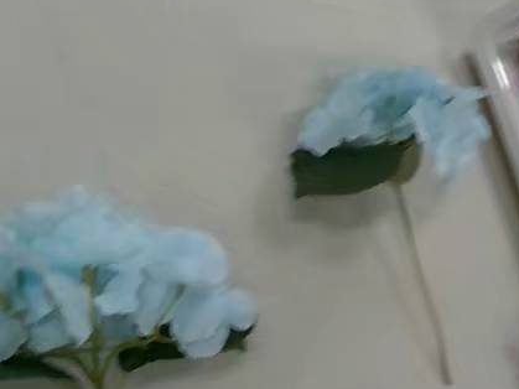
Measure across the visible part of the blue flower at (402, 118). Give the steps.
Real size: about 14.8 cm
Opposite edges: (320, 103), (488, 134)
Size in pixels = sqrt((488 - 320)^2 + (134 - 103)^2) = 171 px
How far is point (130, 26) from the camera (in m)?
0.351
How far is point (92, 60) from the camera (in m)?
0.330
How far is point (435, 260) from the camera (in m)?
0.498
